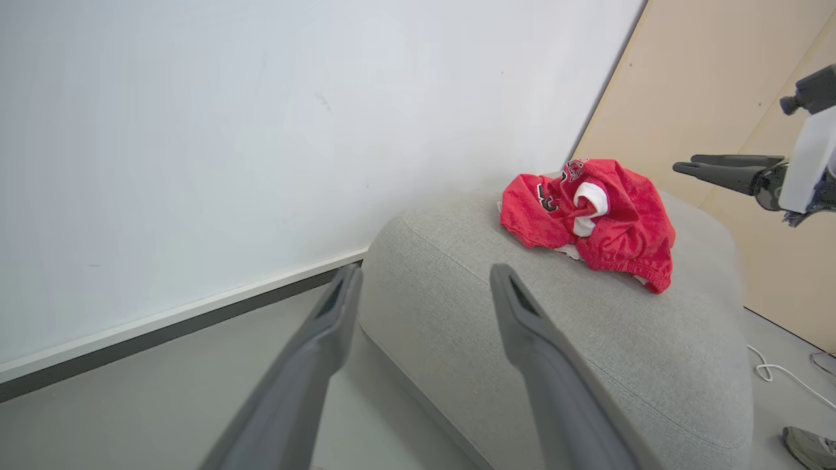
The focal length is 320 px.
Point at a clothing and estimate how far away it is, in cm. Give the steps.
Position in the image: (587, 208)
Opposite edges: (578, 259), (614, 160)
Apparent span = sqrt((614 - 578)**2 + (259 - 160)**2) = 105 px
Physical span ~ 14.3 cm
Distance from the camera = focal length * physical span / apparent span = 320 * 14.3 / 105 = 43.6 cm
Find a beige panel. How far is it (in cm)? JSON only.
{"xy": [718, 65], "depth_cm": 111.2}
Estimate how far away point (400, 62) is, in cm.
62.2
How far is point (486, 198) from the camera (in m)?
0.584
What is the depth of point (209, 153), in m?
0.469
